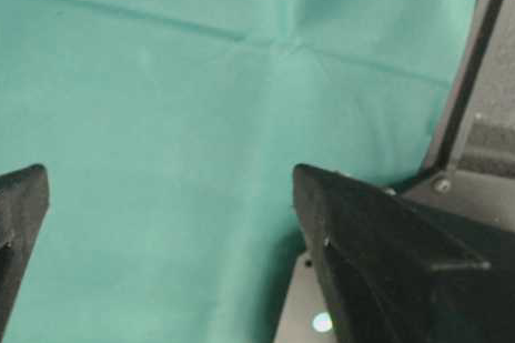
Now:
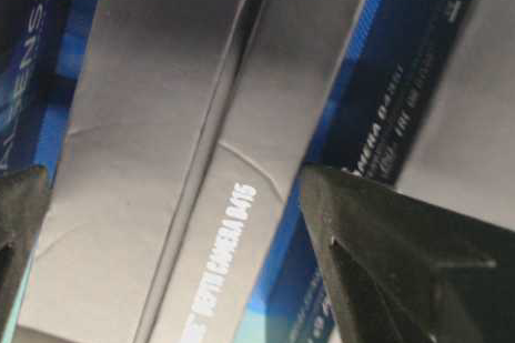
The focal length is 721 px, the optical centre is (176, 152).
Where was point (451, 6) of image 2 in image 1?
out of view
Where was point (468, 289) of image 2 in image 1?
on the gripper
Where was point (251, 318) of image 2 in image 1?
out of view
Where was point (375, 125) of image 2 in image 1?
out of view
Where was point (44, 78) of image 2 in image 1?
out of view
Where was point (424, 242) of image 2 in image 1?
on the gripper
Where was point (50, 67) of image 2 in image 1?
out of view
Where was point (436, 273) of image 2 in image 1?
on the gripper
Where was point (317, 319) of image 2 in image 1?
out of view
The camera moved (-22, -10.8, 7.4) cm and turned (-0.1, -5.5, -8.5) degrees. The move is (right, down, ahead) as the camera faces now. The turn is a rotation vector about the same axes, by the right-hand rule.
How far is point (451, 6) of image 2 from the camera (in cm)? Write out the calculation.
In image 1: out of view, so can't triangulate
Depth: about 16.0 cm
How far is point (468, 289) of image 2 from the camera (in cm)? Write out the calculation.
In image 1: it moves with the camera, so can't triangulate
Depth: about 8.6 cm
